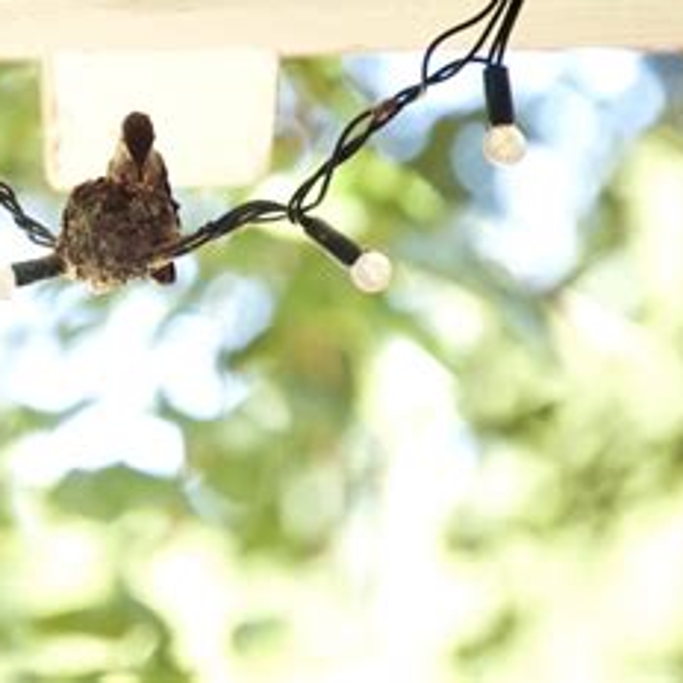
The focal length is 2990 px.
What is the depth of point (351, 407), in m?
1.45
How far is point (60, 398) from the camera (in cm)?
144.2
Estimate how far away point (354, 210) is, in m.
1.46
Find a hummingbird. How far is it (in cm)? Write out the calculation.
Pixel: (122, 216)
Endpoints: (95, 289), (151, 122)
Apparent span = √((151 − 95)² + (289 − 122)²) = 176 px
True span ≈ 6.3 cm
Distance = focal length × true span / apparent span = 2990 × 6.3 / 176 = 107.0 cm
